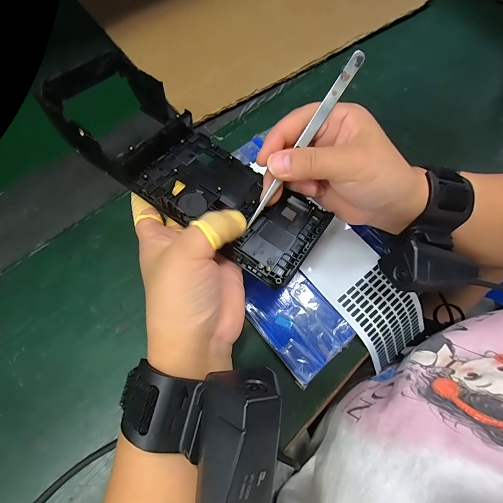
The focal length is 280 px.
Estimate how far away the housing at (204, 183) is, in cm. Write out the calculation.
Edge pixels: (56, 76), (304, 261)
Actual size parallel to the image plane: about 23.6 cm
Size in the image = sqrt((304 - 56)^2 + (261 - 76)^2) = 309 px
Distance = focal length * actual size / size in the image = 280 * 23.6 / 309 = 21.4 cm
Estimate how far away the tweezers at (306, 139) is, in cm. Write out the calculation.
Edge pixels: (362, 52), (247, 224)
Actual size parallel to the image plane: about 14.2 cm
Size in the image = sqrt((362 - 247)^2 + (224 - 52)^2) = 207 px
Distance = focal length * actual size / size in the image = 280 * 14.2 / 207 = 19.2 cm
